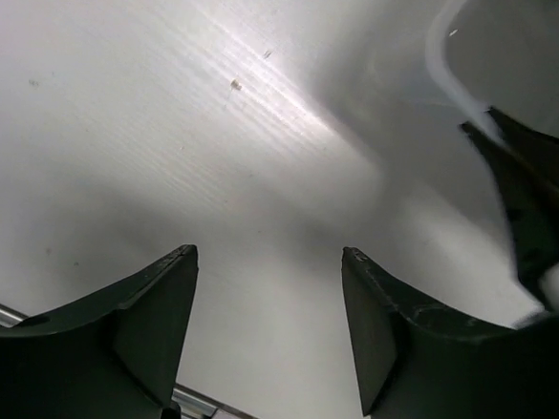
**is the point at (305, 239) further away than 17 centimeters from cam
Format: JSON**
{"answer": true}

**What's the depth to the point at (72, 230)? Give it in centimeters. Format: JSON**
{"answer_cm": 24.5}

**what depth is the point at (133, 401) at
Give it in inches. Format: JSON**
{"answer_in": 3.5}

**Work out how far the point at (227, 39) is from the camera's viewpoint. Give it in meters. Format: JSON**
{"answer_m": 0.242}

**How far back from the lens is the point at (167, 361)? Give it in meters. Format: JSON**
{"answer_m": 0.113}

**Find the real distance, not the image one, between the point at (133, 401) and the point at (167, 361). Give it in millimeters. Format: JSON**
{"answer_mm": 25}

